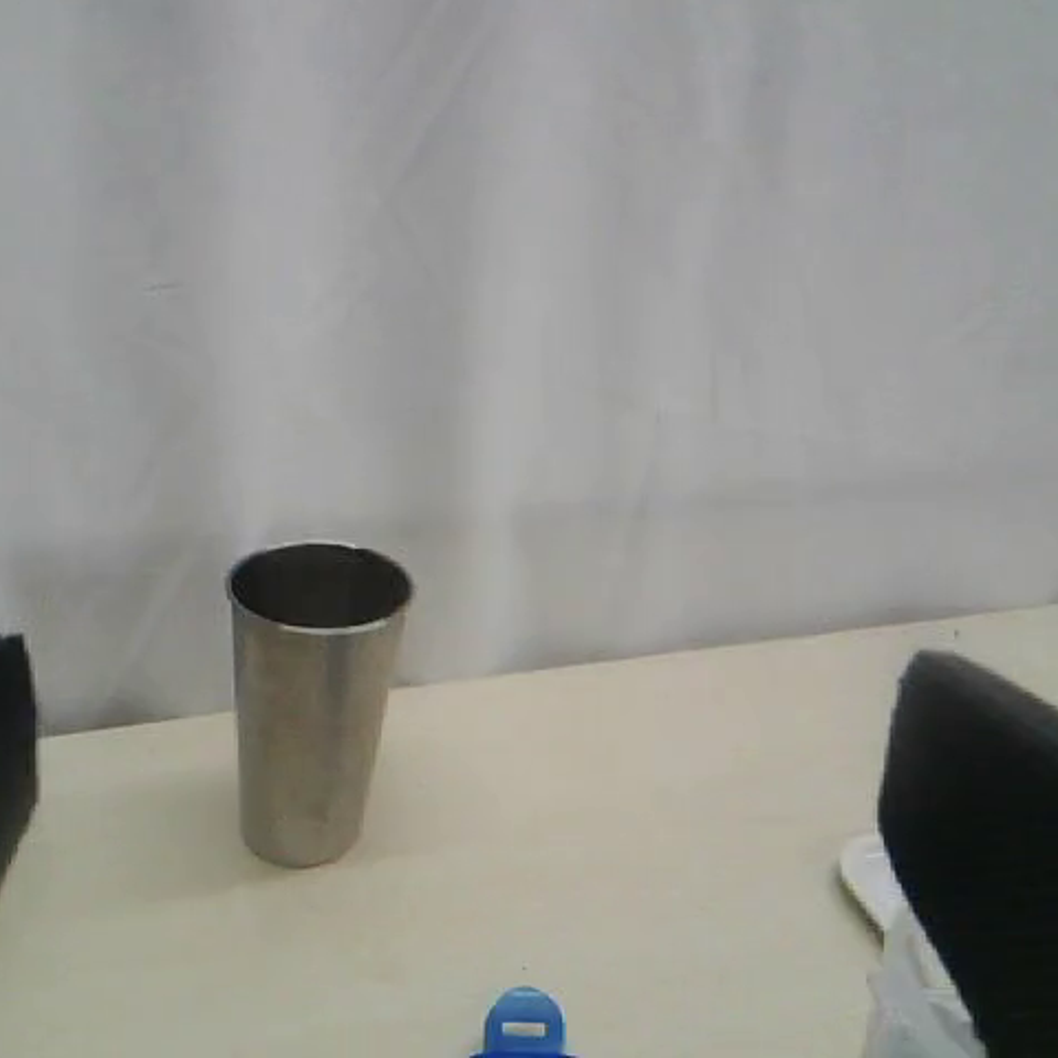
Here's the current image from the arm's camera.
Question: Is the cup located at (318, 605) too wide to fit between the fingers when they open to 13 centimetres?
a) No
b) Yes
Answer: a)

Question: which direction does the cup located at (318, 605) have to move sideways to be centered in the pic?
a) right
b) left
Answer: a)

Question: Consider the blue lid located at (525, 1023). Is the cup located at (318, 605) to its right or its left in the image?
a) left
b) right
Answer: a)

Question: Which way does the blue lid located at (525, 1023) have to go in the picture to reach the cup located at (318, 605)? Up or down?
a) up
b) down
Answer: a)

